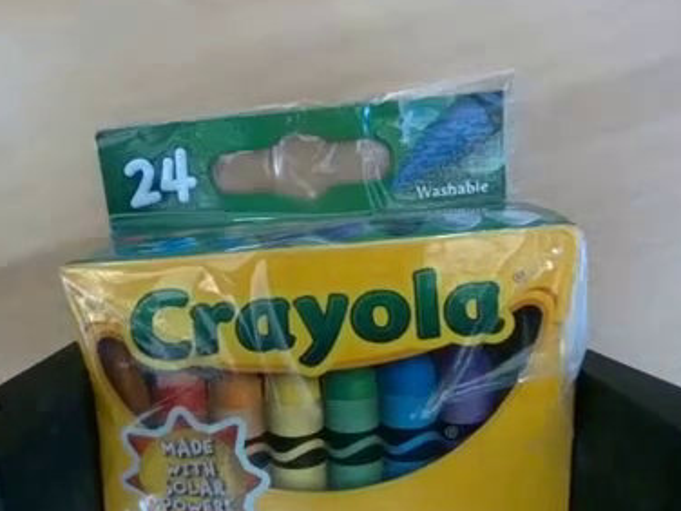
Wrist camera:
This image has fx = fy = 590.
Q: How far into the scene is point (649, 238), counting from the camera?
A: 119 millimeters, roughly.
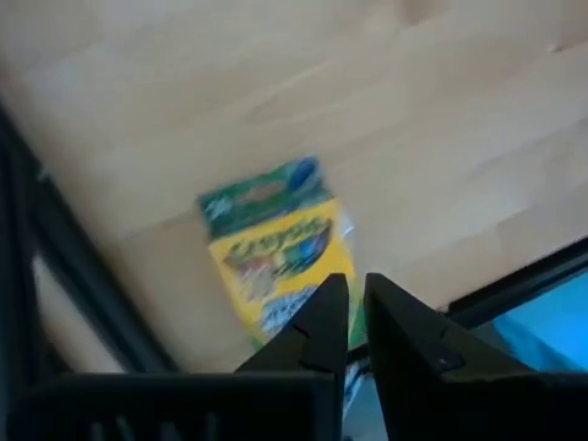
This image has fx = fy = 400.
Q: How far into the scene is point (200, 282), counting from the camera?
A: 248 millimeters, roughly.
